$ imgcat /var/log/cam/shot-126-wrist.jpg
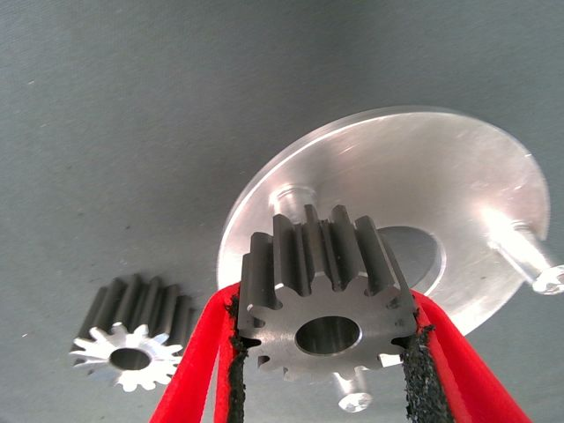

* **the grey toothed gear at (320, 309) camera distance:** 7.4 cm
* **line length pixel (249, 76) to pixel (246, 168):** 2.9 cm
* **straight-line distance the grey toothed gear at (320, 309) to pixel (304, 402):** 15.6 cm
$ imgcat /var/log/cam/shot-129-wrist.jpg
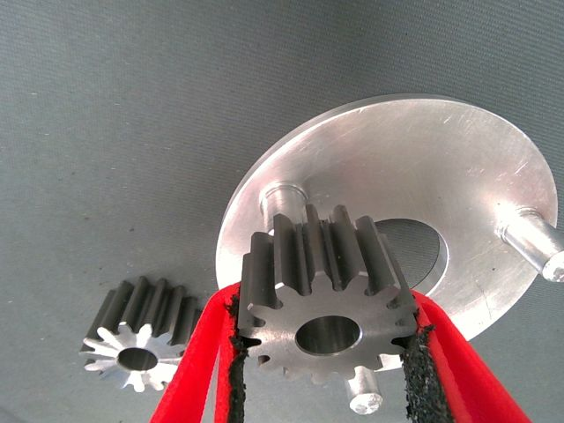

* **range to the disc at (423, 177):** 11.5 cm
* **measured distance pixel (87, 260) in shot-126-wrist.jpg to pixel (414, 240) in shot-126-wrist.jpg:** 12.8 cm
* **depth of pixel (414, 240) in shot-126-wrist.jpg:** 13.8 cm
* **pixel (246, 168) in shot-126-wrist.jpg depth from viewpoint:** 11.6 cm
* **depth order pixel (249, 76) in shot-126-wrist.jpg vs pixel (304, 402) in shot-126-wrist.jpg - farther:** pixel (304, 402) in shot-126-wrist.jpg
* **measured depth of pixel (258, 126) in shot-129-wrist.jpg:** 11.2 cm
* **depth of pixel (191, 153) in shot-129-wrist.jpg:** 11.5 cm
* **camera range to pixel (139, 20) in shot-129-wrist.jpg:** 9.4 cm
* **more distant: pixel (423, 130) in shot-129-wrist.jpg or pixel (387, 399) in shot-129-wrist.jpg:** pixel (387, 399) in shot-129-wrist.jpg
